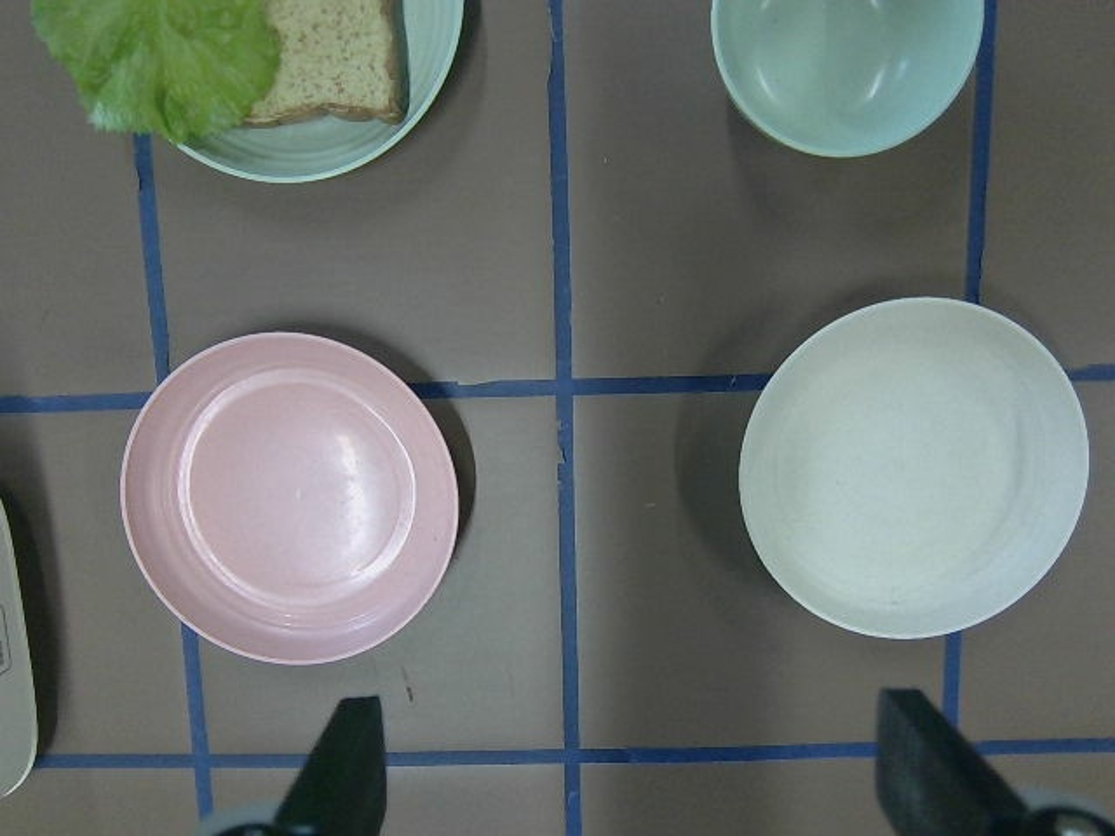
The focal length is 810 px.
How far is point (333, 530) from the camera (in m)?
0.50
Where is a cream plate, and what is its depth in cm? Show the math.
Position in the image: (915, 464)
Edge pixels: (914, 298), (914, 638)
Size in pixels = 638 - 298 = 340 px
True size ≈ 20.1 cm
Distance from the camera = focal length · true size / size in pixels = 810 · 20.1 / 340 = 47.9 cm
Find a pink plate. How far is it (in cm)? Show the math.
Position in the image: (291, 497)
Edge pixels: (121, 498), (459, 498)
Size in pixels = 459 - 121 = 338 px
True size ≈ 20.2 cm
Distance from the camera = focal length · true size / size in pixels = 810 · 20.2 / 338 = 48.4 cm
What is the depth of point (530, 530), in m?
0.50
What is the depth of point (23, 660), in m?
0.50
